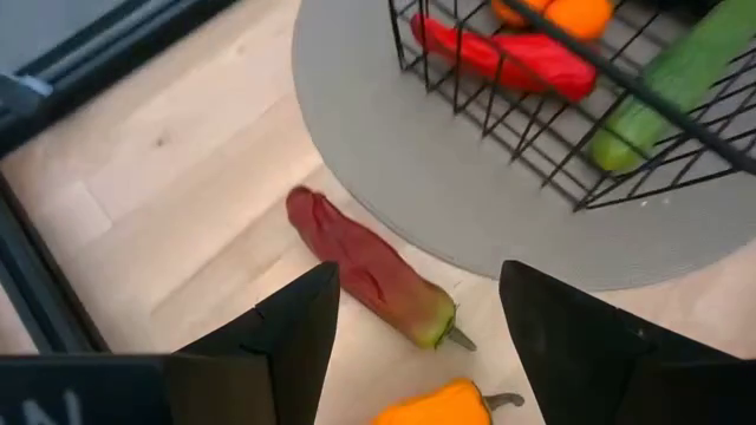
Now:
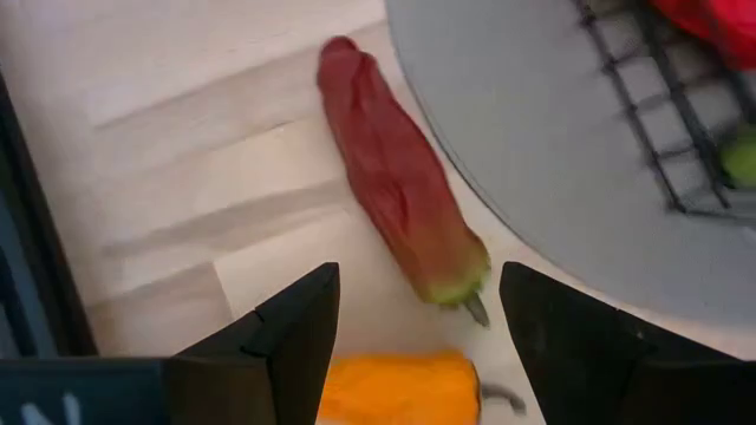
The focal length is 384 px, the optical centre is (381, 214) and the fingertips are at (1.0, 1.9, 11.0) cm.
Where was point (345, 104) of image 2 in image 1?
[313, 230]
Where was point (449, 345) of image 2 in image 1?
[453, 377]
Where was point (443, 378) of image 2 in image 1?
[453, 399]
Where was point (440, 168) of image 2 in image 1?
[390, 248]
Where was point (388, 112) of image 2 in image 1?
[343, 225]
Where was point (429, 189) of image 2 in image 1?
[388, 266]
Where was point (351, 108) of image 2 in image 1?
[317, 231]
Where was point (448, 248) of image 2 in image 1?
[417, 302]
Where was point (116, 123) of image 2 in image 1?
[163, 306]
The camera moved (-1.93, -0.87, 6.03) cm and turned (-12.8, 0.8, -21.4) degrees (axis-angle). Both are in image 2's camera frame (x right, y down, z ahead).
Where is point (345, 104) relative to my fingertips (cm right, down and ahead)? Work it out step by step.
In image 1: (313, 230)
Lens distortion: small
Corrected for the turn = (313, 230) rotated by (12.8, -0.8, 21.4) degrees = (321, 117)
Parallax in x = 321 - 345 = -24 px
Pixels from centre = 321 - 381 = -60 px
Depth = (focal length * move right - pixels from centre * move ahead) / parallax = (384 * (-1.93) - (-60) * 6.03) / (-24) = (-741.12 - (-361.8)) / (-24) = -379.32 / (-24) = 15.8 cm
Right of the camera = (x - centre x) * depth / focal length = (345 - 381) * 15.8 / 384 = -1.5 cm
Down from the camera = (y - centre y) * depth / focal length = (104 - 214) * 15.8 / 384 = -4.5 cm
From the fingertips = (right, down, depth) - fingertips = (-1.5, -4.5, 15.8) - (1.0, 1.9, 11.0) = (-2.5, -6.4, 4.8) cm
Between the fingers? no
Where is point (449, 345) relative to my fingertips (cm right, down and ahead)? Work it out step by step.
In image 1: (453, 377)
Lens distortion: small
Corrected for the turn = (453, 377) rotated by (12.8, -0.8, 21.4) degrees = (398, 297)
Parallax in x = 398 - 449 = -51 px
Pixels from centre = 398 - 381 = 17 px
Depth = (focal length * move right - pixels from centre * move ahead) / parallax = (384 * (-1.93) - 17 * 6.03) / (-51) = (-741.12 - 102.51) / (-51) = -843.63 / (-51) = 16.5 cm
Right of the camera = (x - centre x) * depth / focal length = (449 - 381) * 16.5 / 384 = 2.9 cm
Down from the camera = (y - centre y) * depth / focal length = (345 - 214) * 16.5 / 384 = 5.6 cm
From the fingertips = (right, down, depth) - fingertips = (2.9, 5.6, 16.5) - (1.0, 1.9, 11.0) = (1.9, 3.7, 5.5) cm
Between the fingers? no
